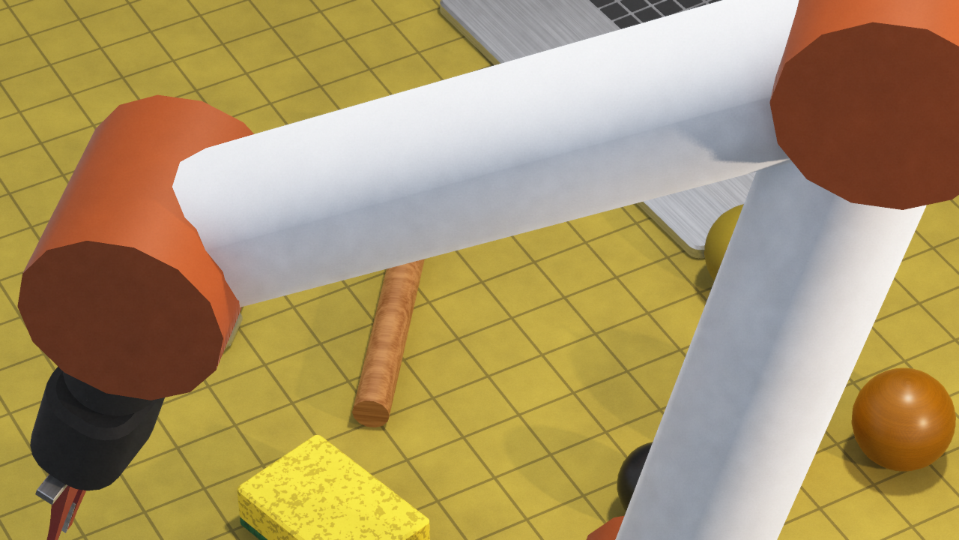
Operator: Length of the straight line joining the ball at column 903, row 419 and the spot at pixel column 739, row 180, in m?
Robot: 0.30 m
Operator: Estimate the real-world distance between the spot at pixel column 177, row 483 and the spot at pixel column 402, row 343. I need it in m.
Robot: 0.18 m
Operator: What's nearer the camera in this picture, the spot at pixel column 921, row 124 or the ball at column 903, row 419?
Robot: the spot at pixel column 921, row 124
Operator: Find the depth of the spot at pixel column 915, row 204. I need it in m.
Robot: 1.24 m
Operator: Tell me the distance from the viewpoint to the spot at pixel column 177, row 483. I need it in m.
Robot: 1.81 m
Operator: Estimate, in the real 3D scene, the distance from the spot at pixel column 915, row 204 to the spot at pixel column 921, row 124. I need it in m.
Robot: 0.05 m
